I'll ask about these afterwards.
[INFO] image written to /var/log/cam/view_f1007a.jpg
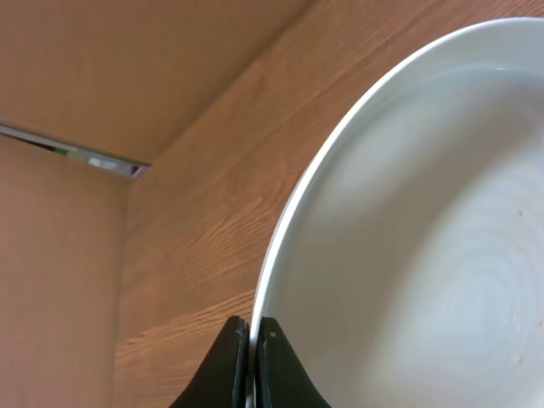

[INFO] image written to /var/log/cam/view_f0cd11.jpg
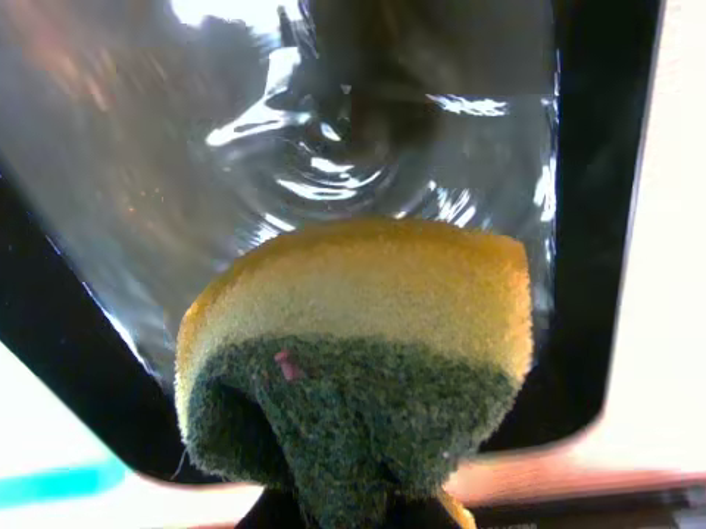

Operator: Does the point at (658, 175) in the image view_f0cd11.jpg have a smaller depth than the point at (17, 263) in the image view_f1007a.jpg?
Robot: yes
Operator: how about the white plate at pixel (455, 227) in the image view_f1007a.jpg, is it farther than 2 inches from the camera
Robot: yes
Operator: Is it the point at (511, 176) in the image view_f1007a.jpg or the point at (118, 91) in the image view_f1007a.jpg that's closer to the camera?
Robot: the point at (511, 176) in the image view_f1007a.jpg
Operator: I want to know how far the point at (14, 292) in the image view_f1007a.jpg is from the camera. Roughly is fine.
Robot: about 27 inches
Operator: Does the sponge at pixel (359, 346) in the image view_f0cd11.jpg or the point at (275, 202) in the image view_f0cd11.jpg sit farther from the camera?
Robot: the point at (275, 202) in the image view_f0cd11.jpg
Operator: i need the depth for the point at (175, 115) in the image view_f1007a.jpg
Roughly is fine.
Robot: about 30 inches
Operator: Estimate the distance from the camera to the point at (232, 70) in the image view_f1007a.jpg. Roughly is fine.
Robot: about 26 inches
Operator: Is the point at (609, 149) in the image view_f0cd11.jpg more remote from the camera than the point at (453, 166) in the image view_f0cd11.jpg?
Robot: no
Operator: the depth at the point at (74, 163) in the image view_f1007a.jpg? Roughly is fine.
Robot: about 34 inches
